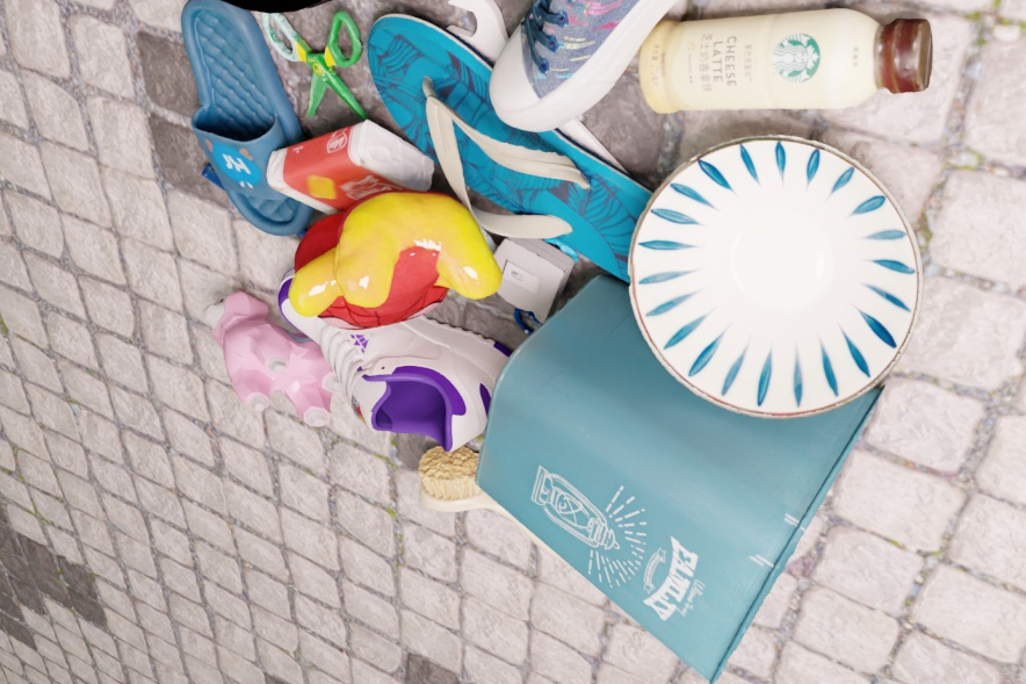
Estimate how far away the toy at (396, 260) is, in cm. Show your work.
Edges: (288, 296), (486, 240)
Actual size across the view ≈ 15.8 cm
Size in the image = √((486 − 288)² + (296 − 240)²) = 206 px
Focal length ≈ 1060 px
Depth = focal length × actual size / size in the image = 1060 × 15.8 / 206 = 81.3 cm
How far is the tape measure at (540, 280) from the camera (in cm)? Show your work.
Edges: (529, 239), (529, 333)
Actual size across the view ≈ 7.2 cm
Size in the image = 333 − 239 = 94 px
Depth = focal length × actual size / size in the image = 1060 × 7.2 / 94 = 81.2 cm
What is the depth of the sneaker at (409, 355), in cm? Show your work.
Edges: (277, 303), (498, 379)
Actual size across the view ≈ 20.2 cm
Size in the image = √((498 − 277)² + (379 − 303)²) = 234 px
Depth = focal length × actual size / size in the image = 1060 × 20.2 / 234 = 91.5 cm
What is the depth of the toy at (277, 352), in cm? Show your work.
Edges: (205, 313), (330, 414)
Actual size across the view ≈ 15.0 cm
Size in the image = √((330 − 205)² + (414 − 313)²) = 161 px
Depth = focal length × actual size / size in the image = 1060 × 15.0 / 161 = 98.8 cm
